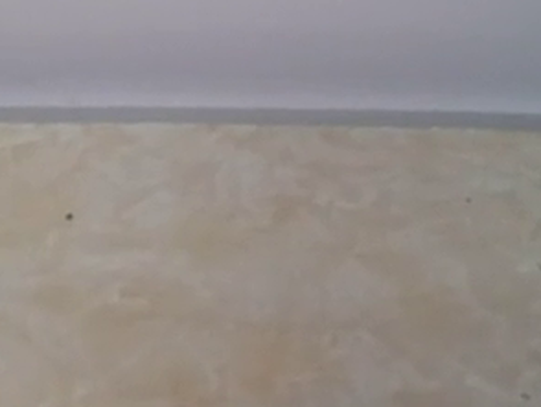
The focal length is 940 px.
| depth reading for the spot at (278, 98) | 44 cm |
| the spot at (94, 385) observed depth | 30 cm |
| 3D dist the spot at (69, 286) to the spot at (499, 2) | 22 cm |
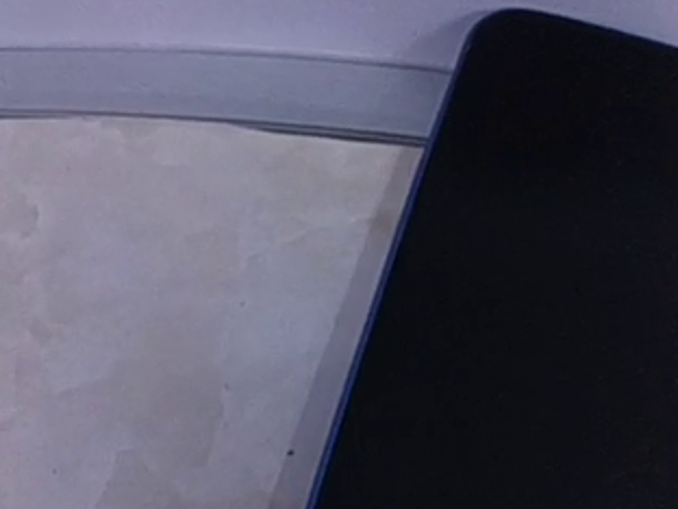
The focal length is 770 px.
| depth reading for the spot at (470, 286) | 12 cm |
| the spot at (55, 453) observed depth | 12 cm |
| 3D dist the spot at (29, 129) to the spot at (544, 399) | 11 cm |
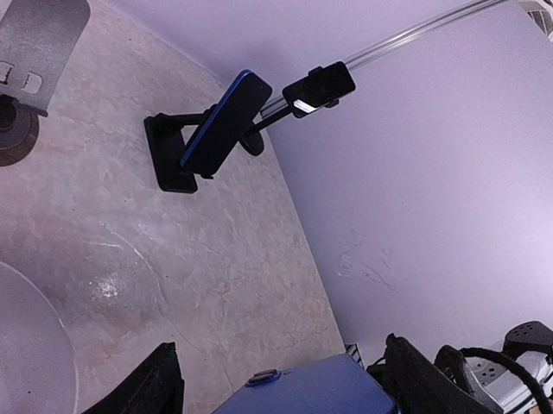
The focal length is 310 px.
| depth reading for the spot at (244, 219) | 53 cm |
| the spot at (58, 227) observed depth | 22 cm |
| 3D dist the spot at (200, 40) to the spot at (225, 204) | 38 cm |
